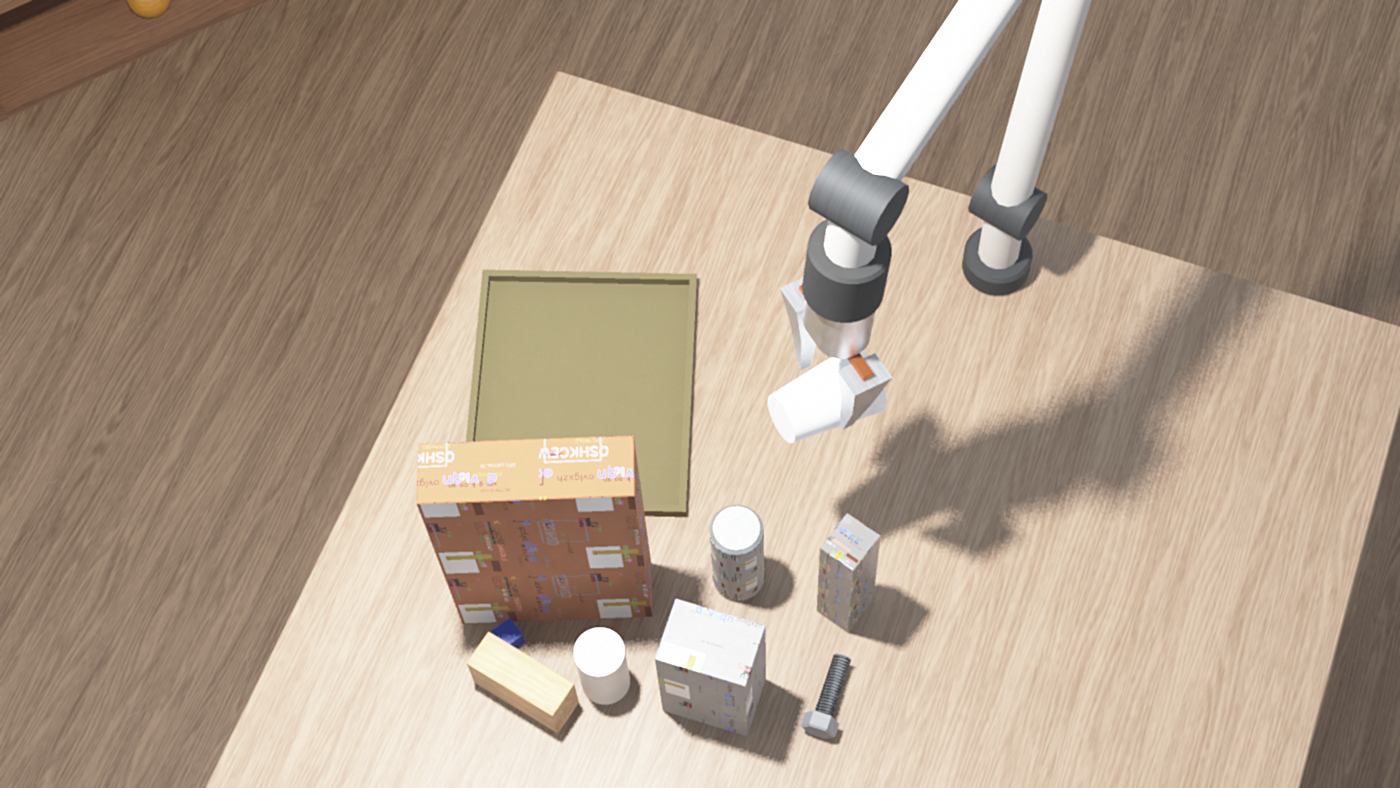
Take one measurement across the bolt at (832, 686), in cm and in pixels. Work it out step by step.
Actual size ≈ 8.7 cm
Edge pixels: (816, 736), (843, 655)
Size in pixels = √((843 − 816)² + (736 − 655)²) = 85 px
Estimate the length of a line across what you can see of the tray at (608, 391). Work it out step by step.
Actual size ≈ 23.8 cm
Edge pixels: (471, 385), (691, 396)
Size in pixels = √((691 − 471)² + (396 − 385)²) = 220 px
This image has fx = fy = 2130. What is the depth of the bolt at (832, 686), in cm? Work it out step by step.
Distance = focal length × actual size ÷ size in pixels = 2130 × 8.7 ÷ 85 = 218.0 cm
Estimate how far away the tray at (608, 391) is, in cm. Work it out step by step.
Distance = focal length × actual size ÷ size in pixels = 2130 × 23.8 ÷ 220 = 230.4 cm
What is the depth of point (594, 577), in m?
2.072
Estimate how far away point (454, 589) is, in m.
2.091
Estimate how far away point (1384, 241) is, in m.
3.193
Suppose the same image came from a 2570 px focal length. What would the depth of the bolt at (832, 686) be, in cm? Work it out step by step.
Distance = focal length × actual size ÷ size in pixels = 2570 × 8.7 ÷ 85 = 263.0 cm
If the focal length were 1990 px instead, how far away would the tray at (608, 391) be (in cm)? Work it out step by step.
Distance = focal length × actual size ÷ size in pixels = 1990 × 23.8 ÷ 220 = 215.3 cm
